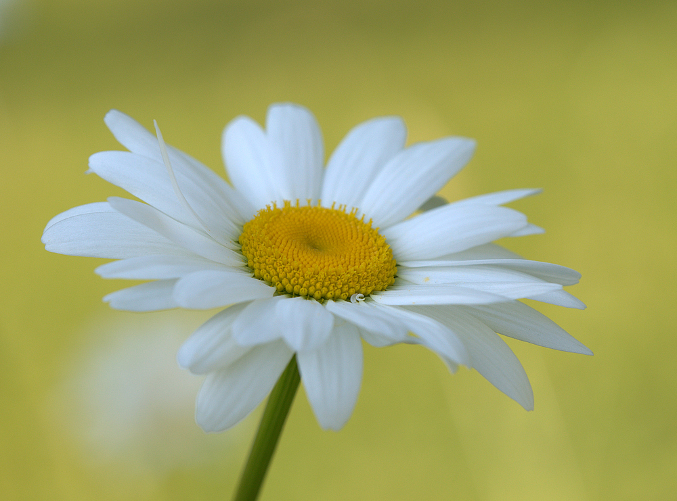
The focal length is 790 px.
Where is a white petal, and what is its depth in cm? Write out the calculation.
Position in the image: (508, 264)
Edge pixels: (397, 261), (580, 274)
Size in pixels = √((580 - 397)² + (274 - 261)²) = 183 px
Real size ≈ 1.7 cm
Depth = focal length · real size / size in pixels = 790 · 1.7 / 183 = 7.3 cm
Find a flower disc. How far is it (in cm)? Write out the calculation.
Position in the image: (317, 251)
Edge pixels: (239, 238), (396, 268)
Size in pixels = √((396 - 239)² + (268 - 238)²) = 160 px
Real size ≈ 1.6 cm
Depth = focal length · real size / size in pixels = 790 · 1.6 / 160 = 7.9 cm
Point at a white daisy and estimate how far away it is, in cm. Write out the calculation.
Position in the image: (314, 258)
Edge pixels: (54, 218), (582, 307)
Size in pixels = √((582 - 54)² + (307 - 218)²) = 535 px
Real size ≈ 4.9 cm
Depth = focal length · real size / size in pixels = 790 · 4.9 / 535 = 7.2 cm
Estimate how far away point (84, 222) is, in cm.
6.8
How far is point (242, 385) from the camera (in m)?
0.06
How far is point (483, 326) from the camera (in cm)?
7.2
